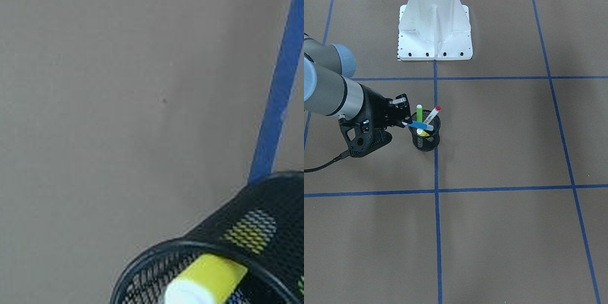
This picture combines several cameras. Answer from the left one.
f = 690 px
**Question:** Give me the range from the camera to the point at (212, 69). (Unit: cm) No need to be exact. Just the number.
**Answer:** 33

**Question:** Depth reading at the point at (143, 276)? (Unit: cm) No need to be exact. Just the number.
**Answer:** 27

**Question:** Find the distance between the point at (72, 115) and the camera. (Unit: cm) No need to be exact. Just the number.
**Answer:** 38

